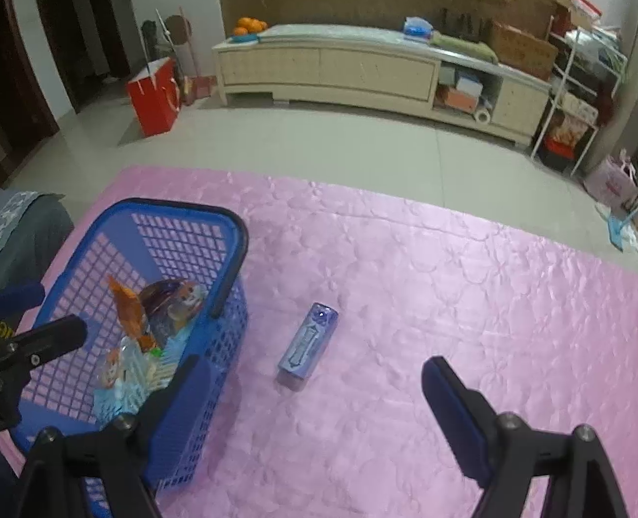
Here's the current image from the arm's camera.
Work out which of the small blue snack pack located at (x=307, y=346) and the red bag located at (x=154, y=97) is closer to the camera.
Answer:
The small blue snack pack is nearer.
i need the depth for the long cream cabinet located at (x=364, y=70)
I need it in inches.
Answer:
Its depth is about 47.1 in.
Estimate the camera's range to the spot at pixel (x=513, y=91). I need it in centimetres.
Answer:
Approximately 103.2 cm.
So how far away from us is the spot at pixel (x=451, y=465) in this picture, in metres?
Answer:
Around 0.212 m.
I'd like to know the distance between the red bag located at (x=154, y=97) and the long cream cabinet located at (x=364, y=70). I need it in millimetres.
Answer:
roughly 1034 mm
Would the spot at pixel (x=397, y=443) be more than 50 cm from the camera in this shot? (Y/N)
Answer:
N
